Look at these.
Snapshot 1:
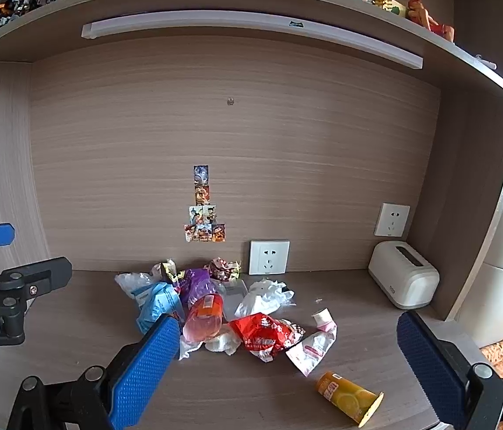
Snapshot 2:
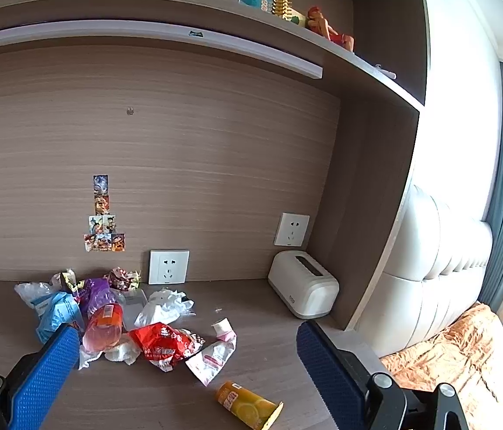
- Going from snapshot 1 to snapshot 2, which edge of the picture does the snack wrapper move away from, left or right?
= right
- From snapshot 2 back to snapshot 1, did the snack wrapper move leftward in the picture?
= no
